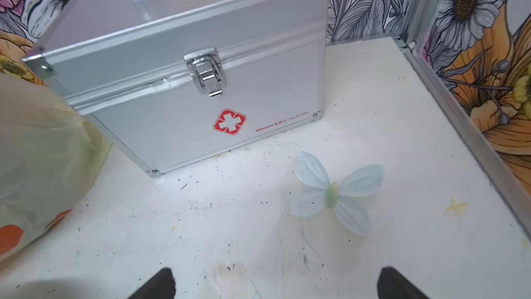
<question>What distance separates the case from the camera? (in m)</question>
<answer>0.19</answer>
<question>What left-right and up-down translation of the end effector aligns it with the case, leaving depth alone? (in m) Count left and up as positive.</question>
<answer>(0.08, 0.07)</answer>
